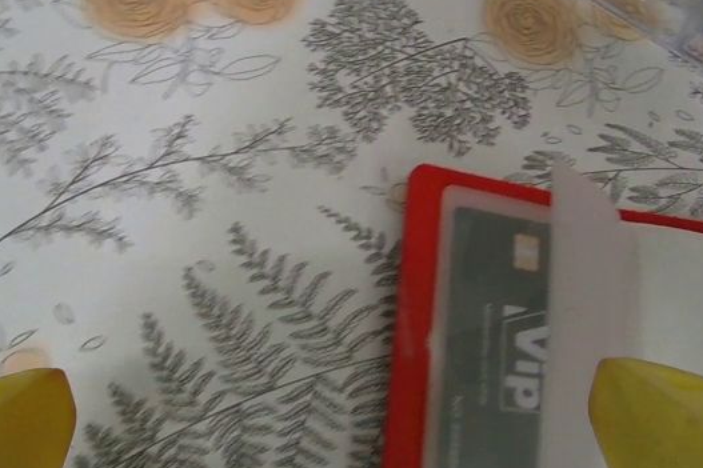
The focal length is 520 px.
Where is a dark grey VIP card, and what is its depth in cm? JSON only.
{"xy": [495, 352], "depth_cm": 15.7}
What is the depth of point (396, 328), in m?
0.157
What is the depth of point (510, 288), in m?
0.162
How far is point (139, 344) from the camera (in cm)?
15.2
